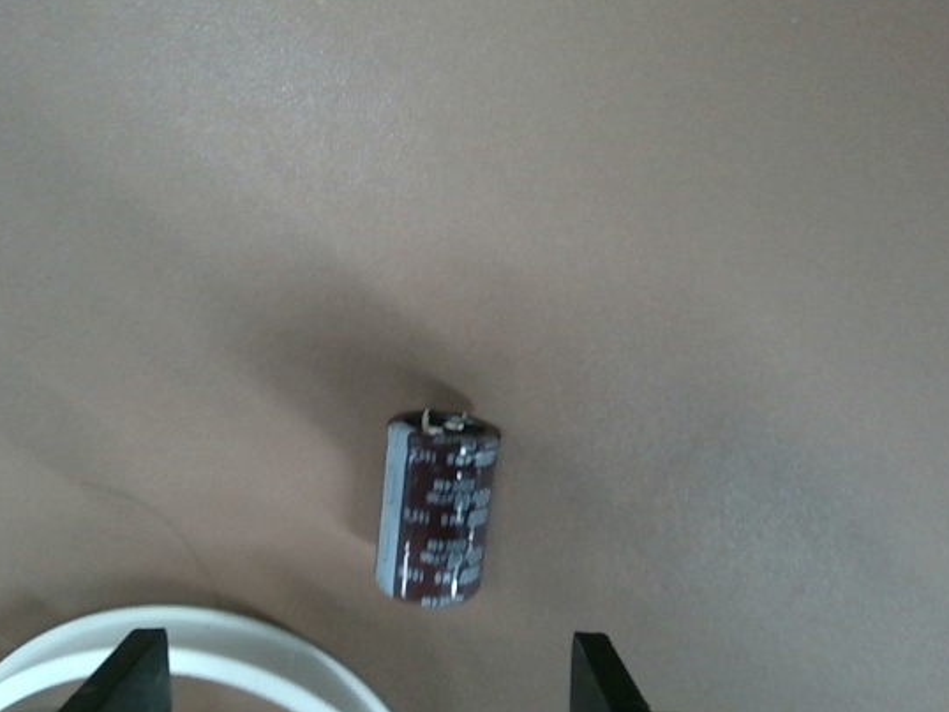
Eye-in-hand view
### What distance separates the electrolytic capacitor from the camera, in cm? Number only.
17.4

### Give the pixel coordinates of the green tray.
not found

